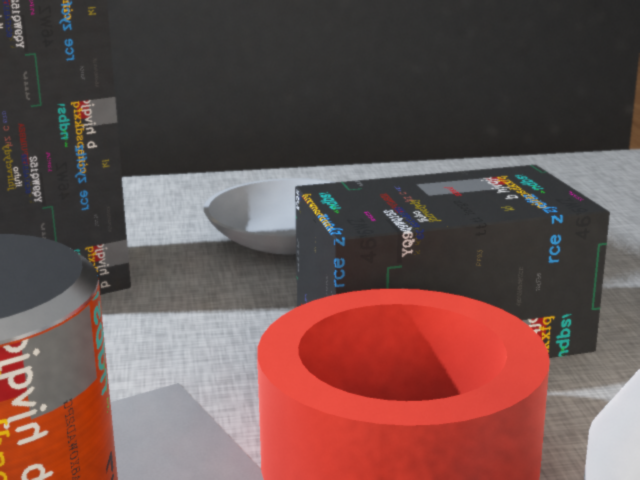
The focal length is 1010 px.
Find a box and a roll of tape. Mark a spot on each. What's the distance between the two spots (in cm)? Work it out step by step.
Box: pixel (462, 245), depth ≈ 43.1 cm
Roll of tape: pixel (401, 366), depth ≈ 41.5 cm
Offset across the image ≈ 5.7 cm
Depth offset = 43.1 - 41.5 = 1.6 cm
Total distance = √(offset across the image² + depth offset²) = √(5.7² + 1.6²) = 5.9 cm
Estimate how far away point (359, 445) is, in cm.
32.7
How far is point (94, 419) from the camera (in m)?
0.283
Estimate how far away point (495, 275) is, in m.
0.440
